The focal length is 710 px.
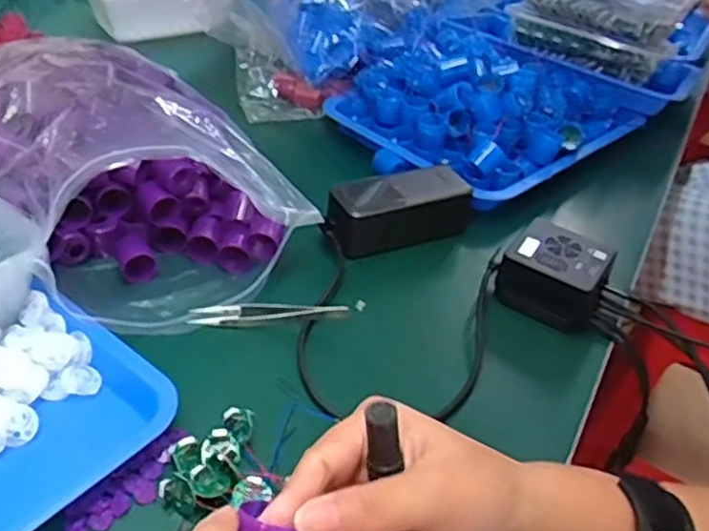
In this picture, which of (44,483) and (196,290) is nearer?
(44,483)

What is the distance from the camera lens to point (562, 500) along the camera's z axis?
0.333 meters

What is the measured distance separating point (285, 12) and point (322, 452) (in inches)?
29.43

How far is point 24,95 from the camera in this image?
23.02 inches

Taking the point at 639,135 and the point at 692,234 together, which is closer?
the point at 639,135

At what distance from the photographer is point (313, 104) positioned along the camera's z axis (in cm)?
87.5

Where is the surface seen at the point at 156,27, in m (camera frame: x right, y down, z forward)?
(-0.285, -0.342, 1.001)

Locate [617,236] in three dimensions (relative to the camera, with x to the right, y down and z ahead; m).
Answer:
(0.274, -0.030, 0.743)

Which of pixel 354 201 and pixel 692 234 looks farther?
pixel 692 234

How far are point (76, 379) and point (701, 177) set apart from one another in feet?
3.380

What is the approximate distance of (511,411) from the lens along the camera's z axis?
54.4 centimetres

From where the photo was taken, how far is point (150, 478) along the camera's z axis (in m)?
0.444

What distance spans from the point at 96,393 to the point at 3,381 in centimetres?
6.0

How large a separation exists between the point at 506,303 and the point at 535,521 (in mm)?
313

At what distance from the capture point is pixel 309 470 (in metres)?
0.295

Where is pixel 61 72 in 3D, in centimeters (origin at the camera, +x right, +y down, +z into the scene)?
(-25.0, -16.5, 59.4)

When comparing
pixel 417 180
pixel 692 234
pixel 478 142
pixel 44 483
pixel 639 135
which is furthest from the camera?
pixel 692 234

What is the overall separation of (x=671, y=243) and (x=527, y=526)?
2.736 feet

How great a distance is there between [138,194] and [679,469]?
1.253 meters

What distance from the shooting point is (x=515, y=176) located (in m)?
0.748

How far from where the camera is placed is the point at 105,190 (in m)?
0.595

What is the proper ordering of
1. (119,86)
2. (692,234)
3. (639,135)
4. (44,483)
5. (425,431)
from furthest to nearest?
1. (692,234)
2. (639,135)
3. (119,86)
4. (44,483)
5. (425,431)

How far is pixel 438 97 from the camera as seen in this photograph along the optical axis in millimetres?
785
